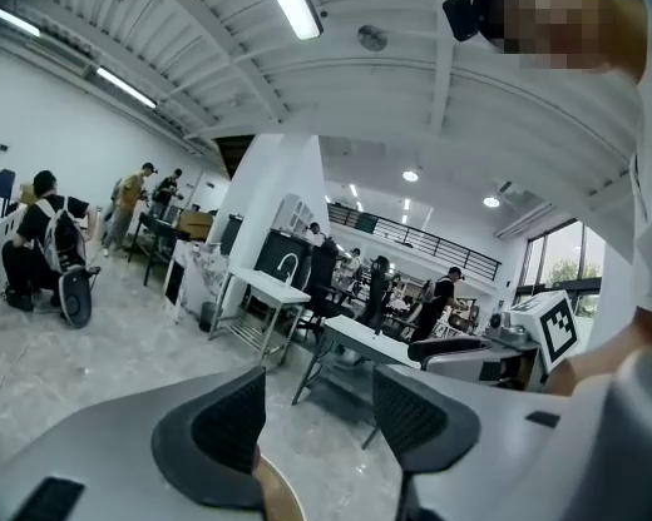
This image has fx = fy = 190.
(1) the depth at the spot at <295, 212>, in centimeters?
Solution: 368cm.
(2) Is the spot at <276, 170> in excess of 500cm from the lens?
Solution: No.
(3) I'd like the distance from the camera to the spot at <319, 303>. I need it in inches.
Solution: 76in.
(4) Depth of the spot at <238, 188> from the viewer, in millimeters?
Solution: 2569mm.
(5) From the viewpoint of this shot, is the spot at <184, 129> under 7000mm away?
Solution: Yes.
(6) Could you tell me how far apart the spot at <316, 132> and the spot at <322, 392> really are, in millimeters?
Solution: 2835mm.
